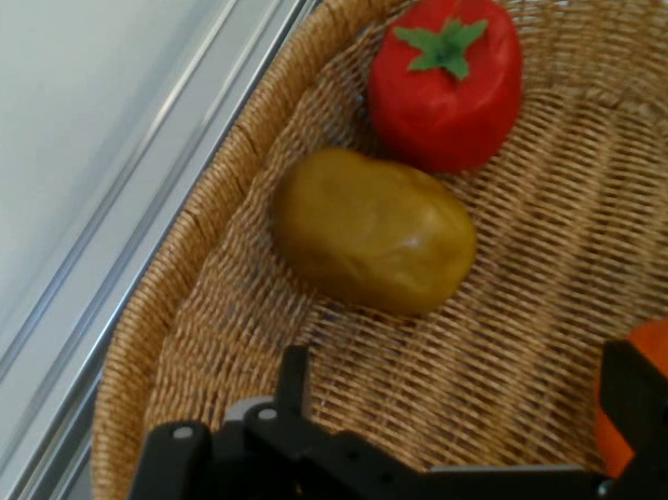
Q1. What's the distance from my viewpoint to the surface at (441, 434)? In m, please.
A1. Looks like 0.275 m.

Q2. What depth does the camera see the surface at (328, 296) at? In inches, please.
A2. Approximately 12.0 in.

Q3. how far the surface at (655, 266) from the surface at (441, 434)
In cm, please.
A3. My estimate is 12.0 cm.

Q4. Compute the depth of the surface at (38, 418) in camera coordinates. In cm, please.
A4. That's 34.5 cm.

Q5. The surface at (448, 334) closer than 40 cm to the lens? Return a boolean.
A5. true

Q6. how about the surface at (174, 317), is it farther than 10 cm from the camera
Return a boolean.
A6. true

